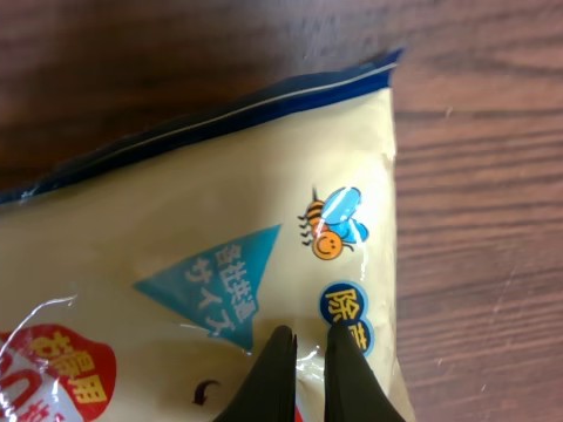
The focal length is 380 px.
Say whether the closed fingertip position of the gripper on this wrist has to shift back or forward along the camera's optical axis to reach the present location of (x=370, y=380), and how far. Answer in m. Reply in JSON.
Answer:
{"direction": "back", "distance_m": 0.029}

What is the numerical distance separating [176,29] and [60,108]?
34 millimetres

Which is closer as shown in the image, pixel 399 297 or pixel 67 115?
pixel 67 115

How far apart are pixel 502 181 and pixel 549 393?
0.339 feet

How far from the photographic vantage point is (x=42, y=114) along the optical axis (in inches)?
3.73

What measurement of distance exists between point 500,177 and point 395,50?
0.052 m

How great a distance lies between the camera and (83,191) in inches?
4.06

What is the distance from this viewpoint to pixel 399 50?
0.322ft

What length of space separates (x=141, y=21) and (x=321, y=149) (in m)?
0.052

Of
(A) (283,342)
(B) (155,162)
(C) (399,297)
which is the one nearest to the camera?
(A) (283,342)

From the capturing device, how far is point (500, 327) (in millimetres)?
136

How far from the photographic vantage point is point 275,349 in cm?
7.9

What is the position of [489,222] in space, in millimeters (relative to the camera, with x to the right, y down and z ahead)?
(68, 4, 120)

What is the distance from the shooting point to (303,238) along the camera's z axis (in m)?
0.103

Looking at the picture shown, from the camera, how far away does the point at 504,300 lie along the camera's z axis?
0.432ft

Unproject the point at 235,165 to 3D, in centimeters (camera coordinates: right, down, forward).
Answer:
(-1.2, -1.2, 10.0)

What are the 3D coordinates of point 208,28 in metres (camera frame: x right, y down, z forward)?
(-0.017, -0.044, 0.092)

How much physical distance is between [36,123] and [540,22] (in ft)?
0.438

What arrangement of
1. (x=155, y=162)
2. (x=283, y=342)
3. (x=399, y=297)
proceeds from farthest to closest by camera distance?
(x=399, y=297) > (x=155, y=162) > (x=283, y=342)

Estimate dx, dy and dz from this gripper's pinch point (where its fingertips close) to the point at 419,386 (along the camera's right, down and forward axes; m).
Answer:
(0.048, 0.033, 0.046)

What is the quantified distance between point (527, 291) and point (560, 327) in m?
0.026

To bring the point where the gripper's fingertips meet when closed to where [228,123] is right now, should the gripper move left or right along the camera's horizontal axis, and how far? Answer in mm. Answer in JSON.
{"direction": "left", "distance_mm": 18}

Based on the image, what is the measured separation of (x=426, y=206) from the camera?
0.115 metres

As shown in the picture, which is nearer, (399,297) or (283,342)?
(283,342)

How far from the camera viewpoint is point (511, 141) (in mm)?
111

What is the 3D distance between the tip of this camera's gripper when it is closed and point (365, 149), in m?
0.054

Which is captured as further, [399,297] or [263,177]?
[399,297]
